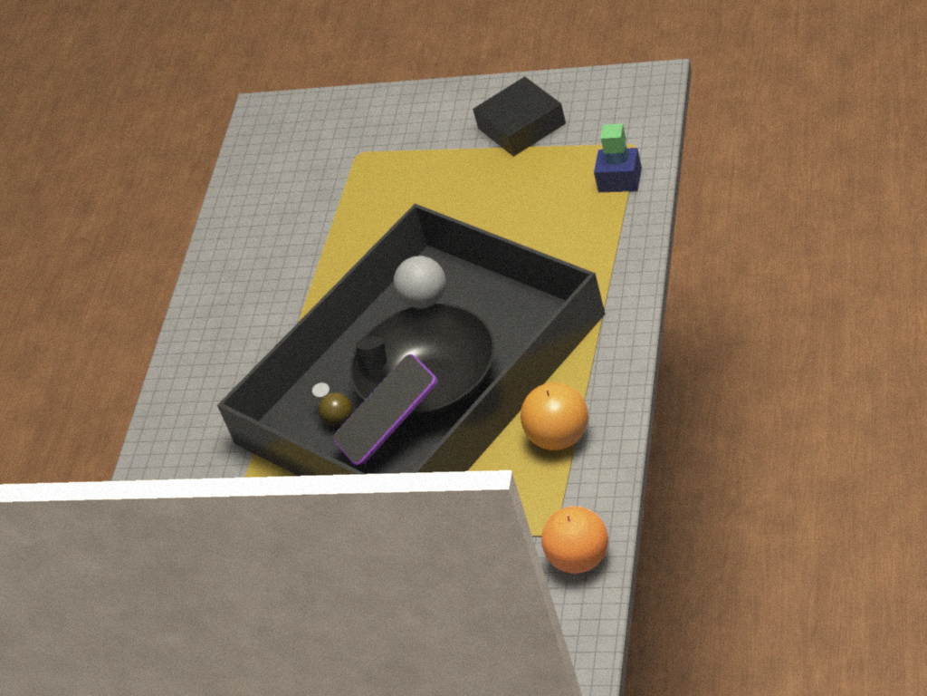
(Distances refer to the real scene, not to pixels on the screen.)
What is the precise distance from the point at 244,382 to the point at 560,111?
63.1cm

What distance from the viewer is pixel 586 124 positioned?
2.897m

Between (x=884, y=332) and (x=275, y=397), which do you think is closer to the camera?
(x=275, y=397)

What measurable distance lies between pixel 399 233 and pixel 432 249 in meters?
0.069

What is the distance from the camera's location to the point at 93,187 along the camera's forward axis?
13.805ft

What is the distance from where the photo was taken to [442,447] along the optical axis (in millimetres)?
2439

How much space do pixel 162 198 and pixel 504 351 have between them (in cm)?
167.6

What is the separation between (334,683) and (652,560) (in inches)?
51.19

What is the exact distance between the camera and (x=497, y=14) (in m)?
4.309

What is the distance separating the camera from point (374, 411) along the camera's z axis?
251.8cm

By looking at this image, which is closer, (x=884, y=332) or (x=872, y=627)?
(x=872, y=627)

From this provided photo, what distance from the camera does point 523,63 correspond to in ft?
13.698

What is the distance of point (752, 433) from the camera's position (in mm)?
3380

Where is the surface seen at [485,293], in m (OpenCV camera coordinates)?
(0.029, -0.072, 2.700)

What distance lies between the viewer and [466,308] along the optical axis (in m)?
2.688

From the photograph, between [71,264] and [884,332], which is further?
[71,264]

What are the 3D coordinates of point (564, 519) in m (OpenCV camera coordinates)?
(0.114, 0.194, 2.328)
